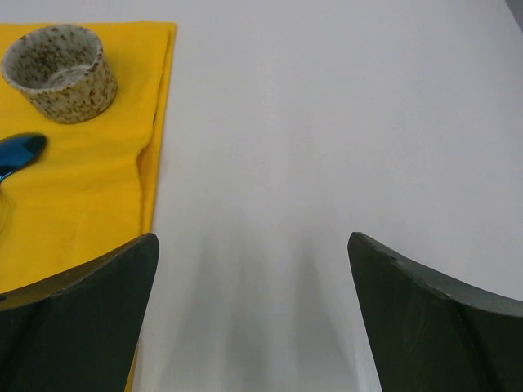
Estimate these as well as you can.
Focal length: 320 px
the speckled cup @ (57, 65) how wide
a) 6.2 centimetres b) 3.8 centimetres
a)

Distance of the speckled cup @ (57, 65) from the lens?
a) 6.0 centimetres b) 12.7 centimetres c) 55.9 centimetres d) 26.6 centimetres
d)

